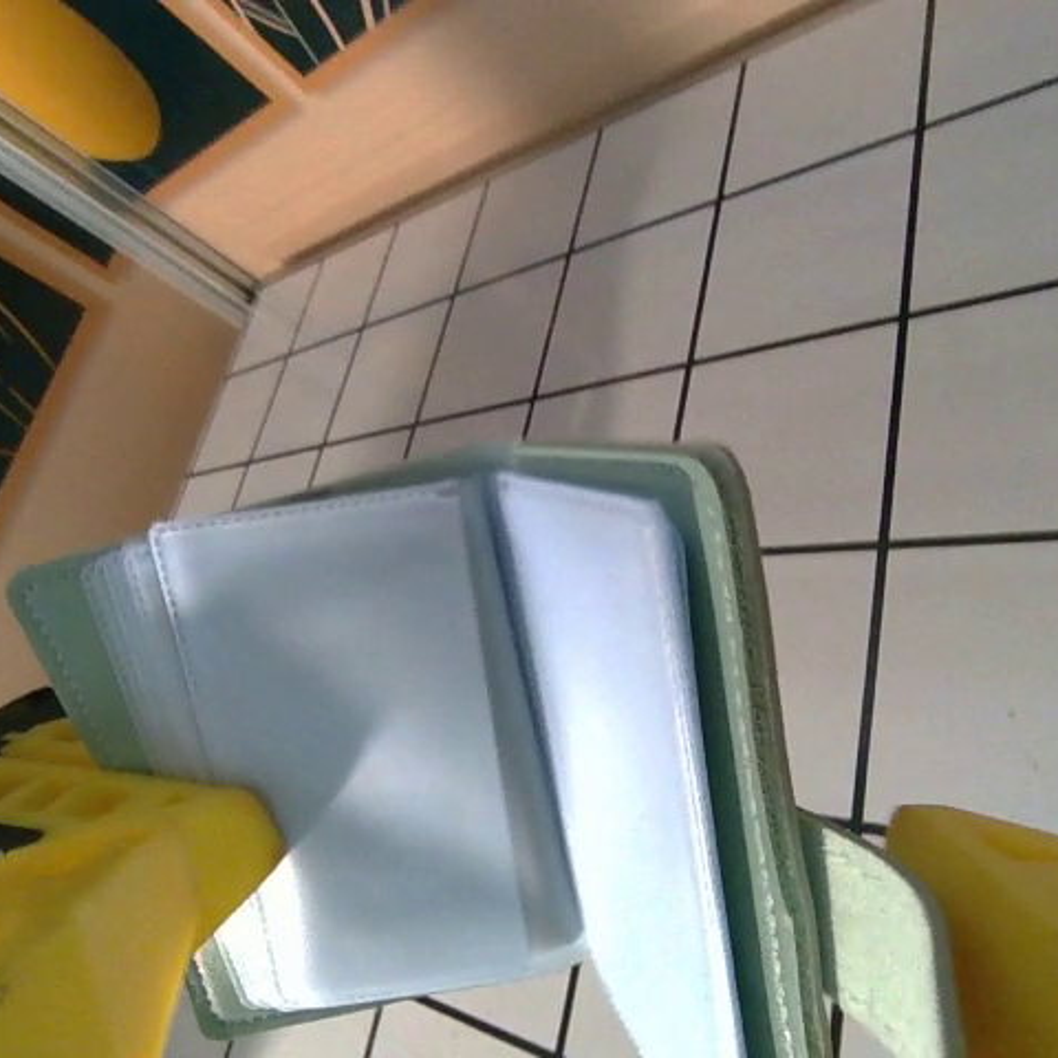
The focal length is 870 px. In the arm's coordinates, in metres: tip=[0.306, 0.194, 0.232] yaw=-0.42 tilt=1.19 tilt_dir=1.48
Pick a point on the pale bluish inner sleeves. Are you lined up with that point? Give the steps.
Pale bluish inner sleeves: pixel (360, 748)
Spot straight below the gripper: (654, 899)
Error right in the image ≈ -0.052 m
Error up in the image ≈ 0.031 m
Image right, in the arm's axes = (cos(yaw), sin(yaw)) = (cos(-0.42), sin(-0.42)) = (0.913, -0.408)
Image up, in the arm's axes = (-sin(yaw), cos(yaw)) = (0.408, 0.913)
Move = error right · image right + error up · image up = -0.052 · (0.913, -0.408) + 0.031 · (0.408, 0.913) = (-0.035, 0.050) m
Target = tip + move = (0.306, 0.194) + (-0.035, 0.050) = (0.271, 0.244) m
Distance to move = √((-0.035)² + 0.050²) = 0.061 m
Lined up (within 0.02 m)? 0.061 ≥ 0.02, so no
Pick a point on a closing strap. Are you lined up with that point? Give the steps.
Closing strap: pixel (871, 951)
Spot straight below the gripper: (654, 899)
Error right in the image ≈ 0.025 m
Error up in the image ≈ -0.010 m
Image right, in the arm's axes = (cos(yaw), sin(yaw)) = (cos(-0.42), sin(-0.42)) = (0.913, -0.408)
Image up, in the arm's axes = (-sin(yaw), cos(yaw)) = (0.408, 0.913)
Move = error right · image right + error up · image up = 0.025 · (0.913, -0.408) + (-0.010) · (0.408, 0.913) = (0.019, -0.019) m
Target = tip + move = (0.306, 0.194) + (0.019, -0.019) = (0.325, 0.175) m
Distance to move = √(0.019² + (-0.019)²) = 0.027 m
Lined up (within 0.02 m)? 0.027 ≥ 0.02, so no
